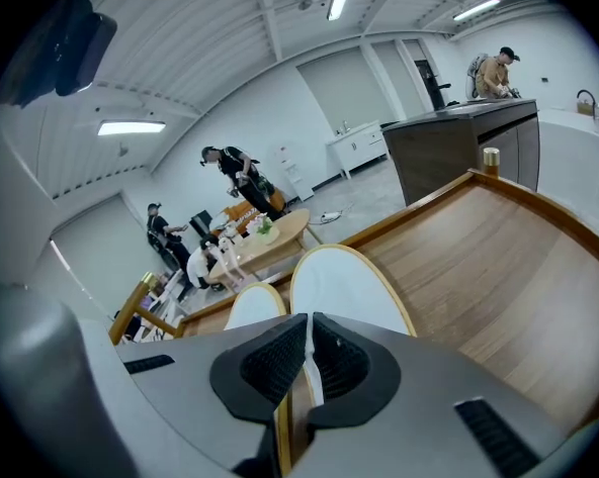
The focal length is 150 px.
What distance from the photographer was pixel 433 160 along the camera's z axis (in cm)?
39.7

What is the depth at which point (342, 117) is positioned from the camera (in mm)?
2554

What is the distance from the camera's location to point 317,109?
2.451 meters

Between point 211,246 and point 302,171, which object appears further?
point 302,171

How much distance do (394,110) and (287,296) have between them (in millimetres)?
4122

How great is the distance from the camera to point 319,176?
10.201 feet

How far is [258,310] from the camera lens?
189 millimetres

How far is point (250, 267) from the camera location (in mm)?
1028

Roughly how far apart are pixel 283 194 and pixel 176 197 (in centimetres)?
266.4

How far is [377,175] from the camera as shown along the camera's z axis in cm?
215.4

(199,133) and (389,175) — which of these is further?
(199,133)

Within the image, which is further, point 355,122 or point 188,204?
point 188,204

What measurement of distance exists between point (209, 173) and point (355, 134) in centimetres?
305.6

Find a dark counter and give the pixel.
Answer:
(464,145)

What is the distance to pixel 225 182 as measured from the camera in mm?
3117

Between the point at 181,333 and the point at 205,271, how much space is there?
6.234 ft

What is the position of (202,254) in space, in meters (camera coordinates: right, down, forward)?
(-1.283, 0.197, 1.860)

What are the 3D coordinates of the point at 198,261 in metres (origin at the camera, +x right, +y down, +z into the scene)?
(-1.332, 0.289, 1.831)
